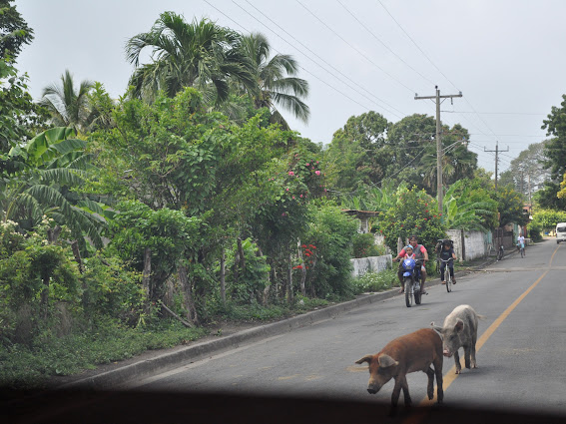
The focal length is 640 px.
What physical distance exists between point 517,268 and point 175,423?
34.2m

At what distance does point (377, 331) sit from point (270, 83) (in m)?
22.6

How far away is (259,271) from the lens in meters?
14.7

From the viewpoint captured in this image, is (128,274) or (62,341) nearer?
(62,341)

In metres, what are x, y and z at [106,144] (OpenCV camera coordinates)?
(-3.31, -1.27, 12.11)

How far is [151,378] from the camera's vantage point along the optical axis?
8.58m

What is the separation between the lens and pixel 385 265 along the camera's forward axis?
28401 mm

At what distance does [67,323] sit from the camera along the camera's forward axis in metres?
10.1

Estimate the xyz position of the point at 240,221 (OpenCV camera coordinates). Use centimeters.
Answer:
(-89, 21, 1334)

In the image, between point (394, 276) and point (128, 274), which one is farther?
point (394, 276)

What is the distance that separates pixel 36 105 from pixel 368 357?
5391 mm

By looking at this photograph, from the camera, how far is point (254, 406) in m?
6.33

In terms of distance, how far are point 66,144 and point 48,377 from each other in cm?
453

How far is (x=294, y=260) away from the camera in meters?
17.0

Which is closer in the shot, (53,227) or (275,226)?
(53,227)

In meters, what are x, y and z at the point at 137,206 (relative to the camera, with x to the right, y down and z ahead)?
(-2.59, -0.11, 11.47)

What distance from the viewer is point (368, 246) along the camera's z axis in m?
27.4

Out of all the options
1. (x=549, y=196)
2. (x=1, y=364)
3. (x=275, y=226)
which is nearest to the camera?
(x=1, y=364)

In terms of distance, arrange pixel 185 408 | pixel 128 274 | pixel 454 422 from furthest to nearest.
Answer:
pixel 128 274
pixel 185 408
pixel 454 422

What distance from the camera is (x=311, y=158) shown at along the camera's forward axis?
53.7ft

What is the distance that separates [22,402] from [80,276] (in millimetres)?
3292

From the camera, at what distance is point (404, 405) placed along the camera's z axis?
5913 mm

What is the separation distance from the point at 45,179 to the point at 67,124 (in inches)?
989
